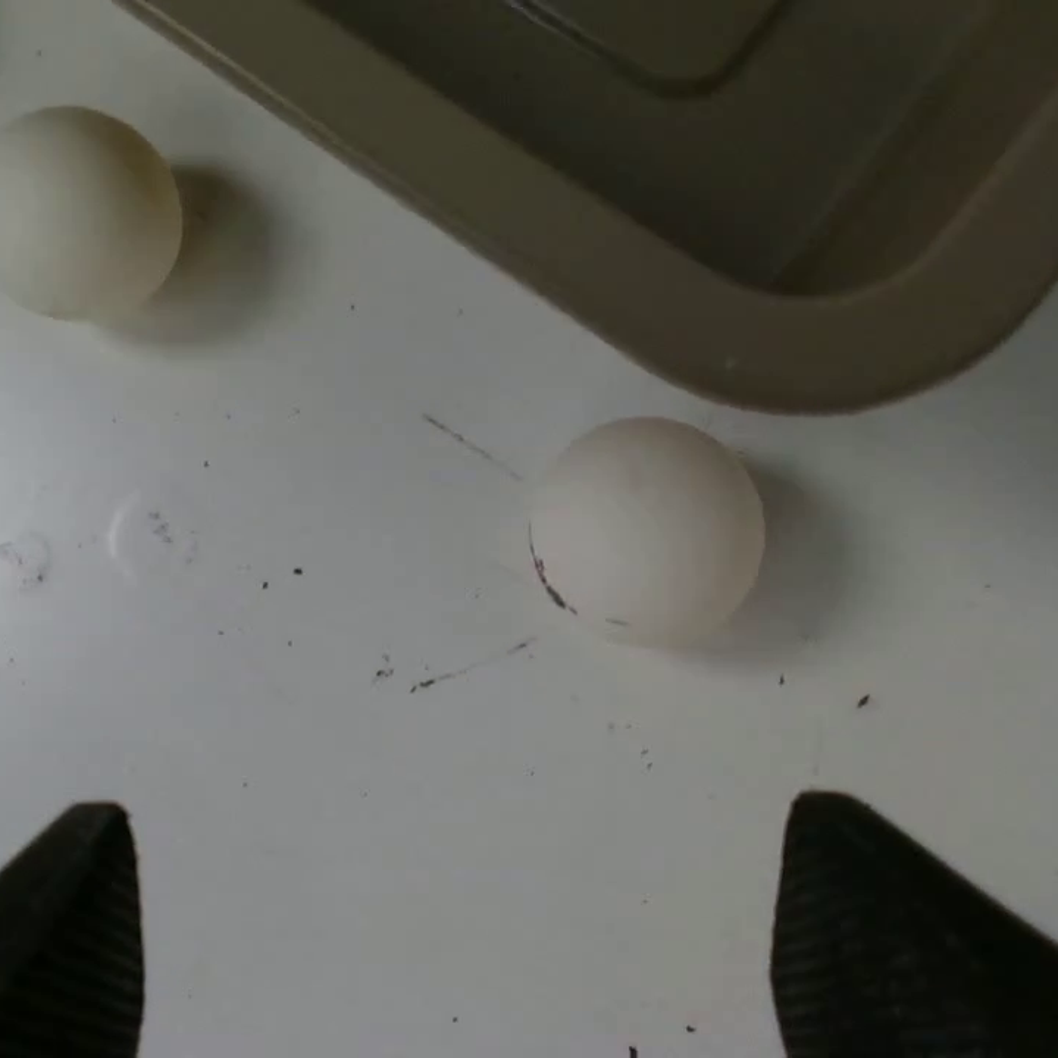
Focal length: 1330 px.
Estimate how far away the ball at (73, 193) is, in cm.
24.0
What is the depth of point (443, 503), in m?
0.26
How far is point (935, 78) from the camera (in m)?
0.26
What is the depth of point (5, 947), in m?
0.09
